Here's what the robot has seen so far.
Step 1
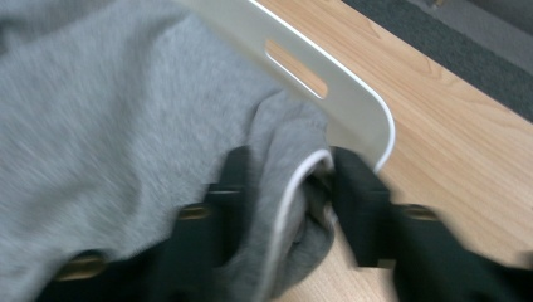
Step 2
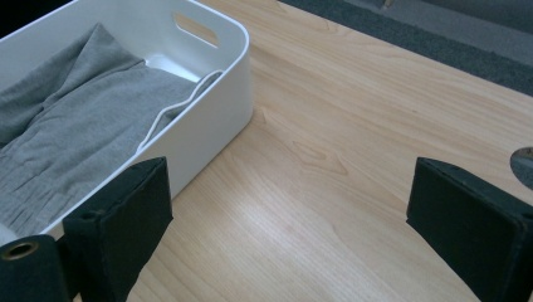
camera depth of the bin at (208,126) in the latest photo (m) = 0.219
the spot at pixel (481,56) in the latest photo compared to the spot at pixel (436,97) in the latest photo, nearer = spot at pixel (436,97) in the latest photo
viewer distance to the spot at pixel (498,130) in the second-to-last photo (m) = 0.271
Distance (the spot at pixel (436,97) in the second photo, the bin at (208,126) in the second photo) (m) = 0.244
